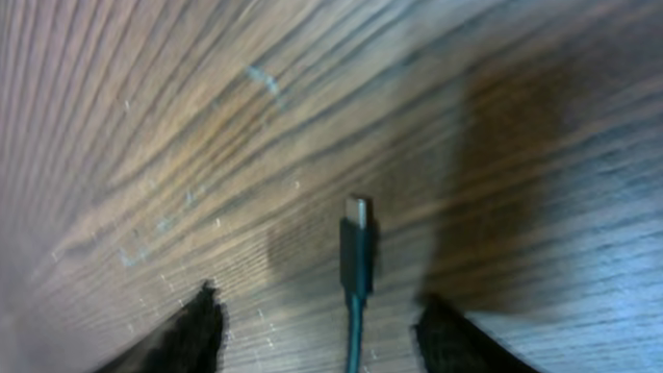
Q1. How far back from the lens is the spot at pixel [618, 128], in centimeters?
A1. 6.8 centimeters

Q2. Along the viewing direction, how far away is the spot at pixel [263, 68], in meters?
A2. 0.097 meters

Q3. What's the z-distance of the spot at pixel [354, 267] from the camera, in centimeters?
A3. 10.3 centimeters

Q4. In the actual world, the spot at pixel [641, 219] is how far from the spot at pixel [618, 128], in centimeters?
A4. 2.1 centimeters

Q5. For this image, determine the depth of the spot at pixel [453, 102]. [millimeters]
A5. 79 millimeters

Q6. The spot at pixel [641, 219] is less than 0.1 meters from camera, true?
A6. yes

